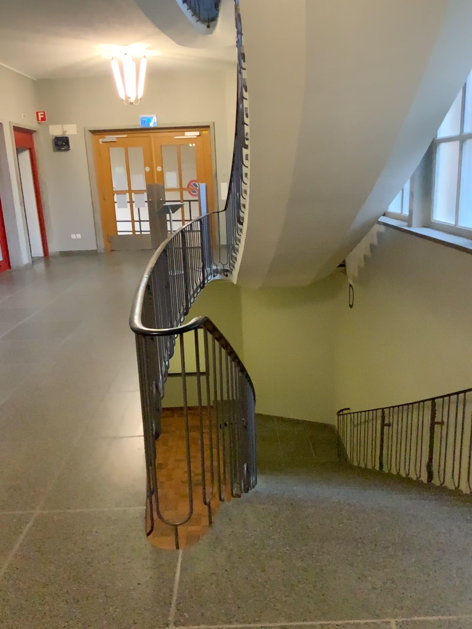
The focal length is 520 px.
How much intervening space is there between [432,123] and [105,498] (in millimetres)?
3540

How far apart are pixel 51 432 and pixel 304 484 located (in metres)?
1.61

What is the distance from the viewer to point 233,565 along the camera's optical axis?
196 centimetres

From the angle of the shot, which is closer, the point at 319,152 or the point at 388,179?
the point at 319,152

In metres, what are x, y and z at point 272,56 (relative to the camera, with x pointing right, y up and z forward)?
(0.24, 1.59, 3.30)

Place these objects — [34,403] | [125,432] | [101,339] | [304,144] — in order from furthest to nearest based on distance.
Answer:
1. [101,339]
2. [304,144]
3. [34,403]
4. [125,432]

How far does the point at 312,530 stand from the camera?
6.97 ft

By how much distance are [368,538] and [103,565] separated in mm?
1041

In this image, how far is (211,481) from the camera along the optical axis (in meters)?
2.21

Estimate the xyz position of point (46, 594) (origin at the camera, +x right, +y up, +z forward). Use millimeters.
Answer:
(-674, -1028, 1863)

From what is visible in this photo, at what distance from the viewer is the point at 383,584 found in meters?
1.84

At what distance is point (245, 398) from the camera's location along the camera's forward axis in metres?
3.32

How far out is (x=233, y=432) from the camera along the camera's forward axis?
3.14 meters

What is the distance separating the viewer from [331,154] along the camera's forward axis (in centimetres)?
428

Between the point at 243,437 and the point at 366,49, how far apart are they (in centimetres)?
248

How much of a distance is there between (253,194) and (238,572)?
11.6 ft

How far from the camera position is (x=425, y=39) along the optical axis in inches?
122

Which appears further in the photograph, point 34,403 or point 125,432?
point 34,403

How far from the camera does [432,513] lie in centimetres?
231

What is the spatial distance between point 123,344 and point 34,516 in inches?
93.5

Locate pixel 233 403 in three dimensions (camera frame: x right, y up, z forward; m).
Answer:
(-0.01, -0.58, 3.14)

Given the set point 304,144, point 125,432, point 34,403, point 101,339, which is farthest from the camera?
point 101,339
